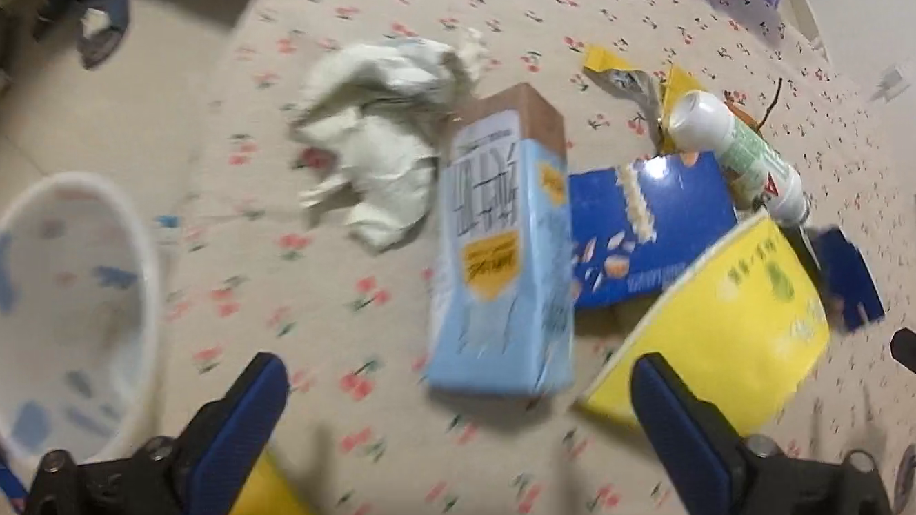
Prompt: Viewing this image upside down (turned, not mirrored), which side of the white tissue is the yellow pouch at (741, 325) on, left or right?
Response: left

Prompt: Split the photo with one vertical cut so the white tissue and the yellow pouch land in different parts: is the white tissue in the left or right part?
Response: left

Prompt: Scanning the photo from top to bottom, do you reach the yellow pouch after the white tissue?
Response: yes

